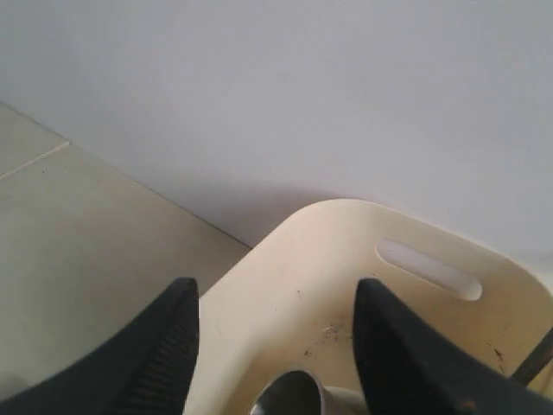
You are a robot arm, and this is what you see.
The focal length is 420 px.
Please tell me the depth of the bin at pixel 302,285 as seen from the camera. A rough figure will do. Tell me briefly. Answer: Roughly 34 centimeters.
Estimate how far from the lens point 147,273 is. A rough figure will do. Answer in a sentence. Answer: That's 46 centimeters.
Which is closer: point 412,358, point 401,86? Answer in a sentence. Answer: Point 412,358 is nearer the lens.
